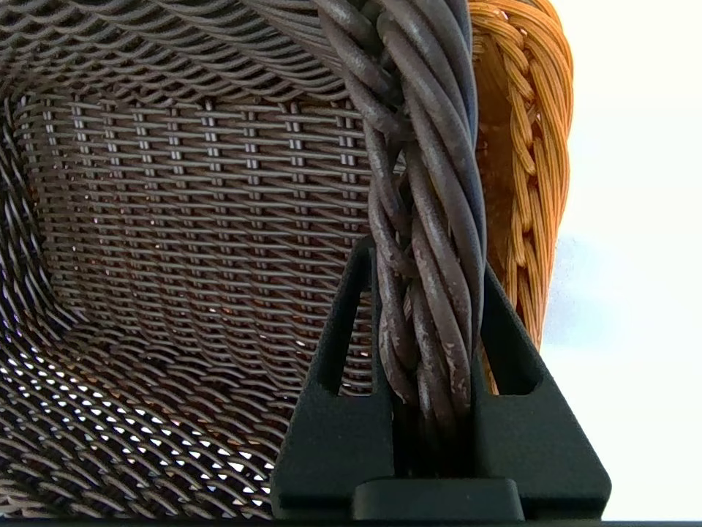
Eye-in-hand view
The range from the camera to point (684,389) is 9.3 inches.
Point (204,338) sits 10.7 inches from the camera.
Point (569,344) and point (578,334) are 0.3 inches apart.
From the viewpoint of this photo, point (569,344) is 10.2 inches away.
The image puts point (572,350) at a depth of 10.2 inches.
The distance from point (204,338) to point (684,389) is 10.2 inches.
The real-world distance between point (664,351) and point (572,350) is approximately 1.7 inches.
